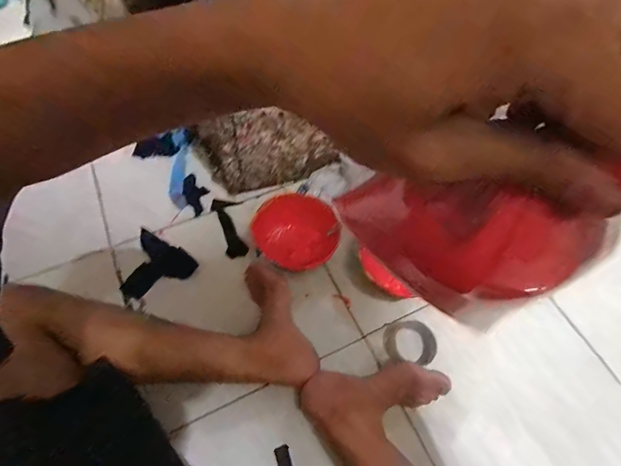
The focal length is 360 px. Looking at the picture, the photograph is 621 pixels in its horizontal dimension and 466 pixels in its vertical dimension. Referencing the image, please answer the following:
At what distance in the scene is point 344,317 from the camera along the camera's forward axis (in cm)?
71.5

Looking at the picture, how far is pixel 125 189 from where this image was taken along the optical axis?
899mm

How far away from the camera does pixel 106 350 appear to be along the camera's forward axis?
1.761 feet

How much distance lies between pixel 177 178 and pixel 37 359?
490mm

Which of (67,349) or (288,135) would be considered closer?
(67,349)

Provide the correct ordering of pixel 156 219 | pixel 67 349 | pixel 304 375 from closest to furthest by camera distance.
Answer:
pixel 67 349, pixel 304 375, pixel 156 219

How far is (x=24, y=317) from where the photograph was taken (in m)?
0.464

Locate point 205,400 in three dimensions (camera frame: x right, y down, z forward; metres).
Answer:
(-0.182, 0.291, 0.626)

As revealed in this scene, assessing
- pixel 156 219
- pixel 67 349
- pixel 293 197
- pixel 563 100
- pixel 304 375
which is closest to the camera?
pixel 563 100

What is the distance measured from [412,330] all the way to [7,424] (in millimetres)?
598

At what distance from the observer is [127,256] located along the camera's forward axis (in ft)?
2.439

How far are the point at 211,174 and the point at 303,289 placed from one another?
1.196 feet

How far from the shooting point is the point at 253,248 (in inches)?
30.71

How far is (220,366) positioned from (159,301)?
0.738 ft

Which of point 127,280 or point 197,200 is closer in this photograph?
point 127,280

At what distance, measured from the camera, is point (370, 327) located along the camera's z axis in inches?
27.69

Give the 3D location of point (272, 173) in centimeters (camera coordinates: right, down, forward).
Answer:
(-8.6, -13.6, 81.5)

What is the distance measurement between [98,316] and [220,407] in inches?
10.12

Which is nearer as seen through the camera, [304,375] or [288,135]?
[304,375]

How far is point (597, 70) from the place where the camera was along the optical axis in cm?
9.7

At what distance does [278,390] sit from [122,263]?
40.3 centimetres

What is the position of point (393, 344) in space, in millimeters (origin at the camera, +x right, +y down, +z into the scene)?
(156, 211, 678)

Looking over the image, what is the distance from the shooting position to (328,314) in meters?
0.712
